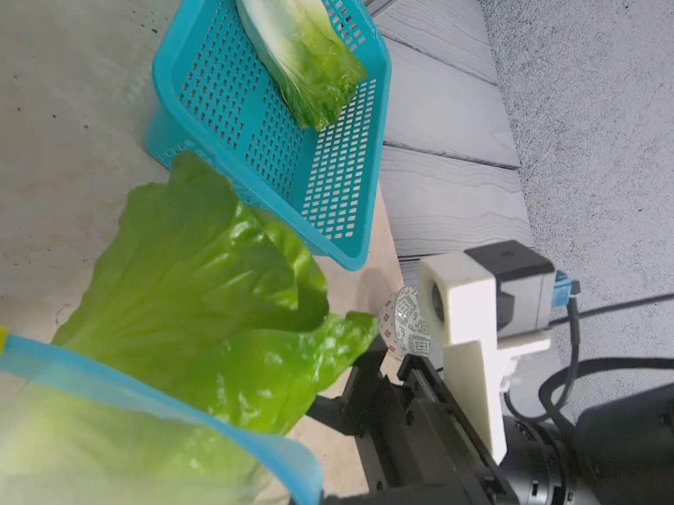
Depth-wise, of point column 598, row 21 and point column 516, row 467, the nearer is point column 516, row 467.
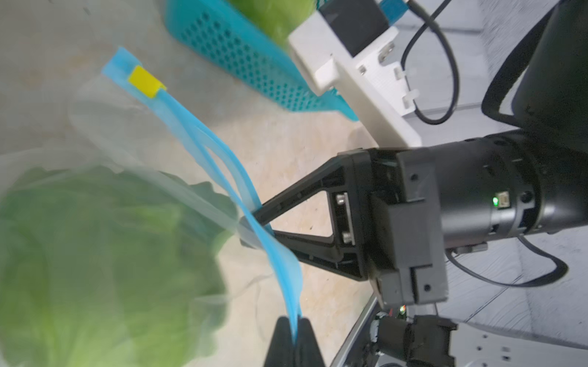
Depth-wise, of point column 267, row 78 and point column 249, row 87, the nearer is point column 267, row 78.
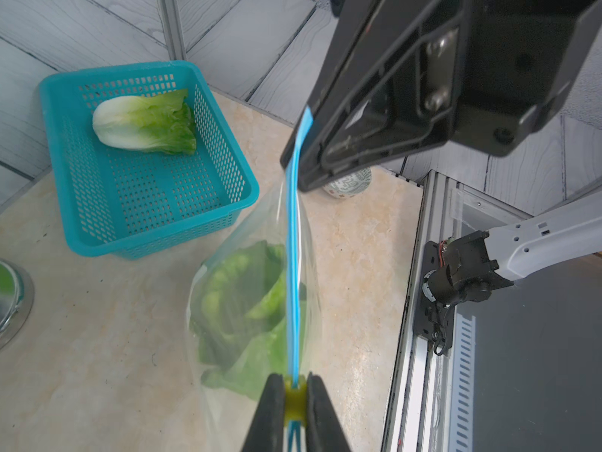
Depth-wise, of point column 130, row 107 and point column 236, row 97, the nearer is point column 130, row 107.
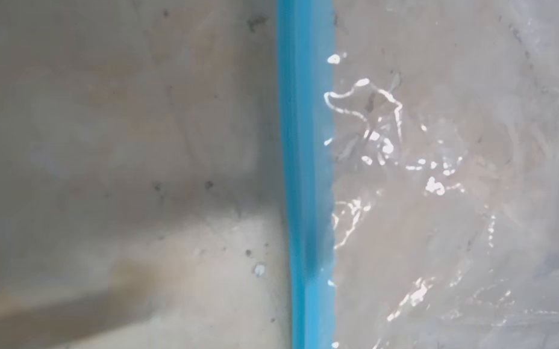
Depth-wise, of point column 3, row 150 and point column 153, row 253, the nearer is point column 3, row 150.
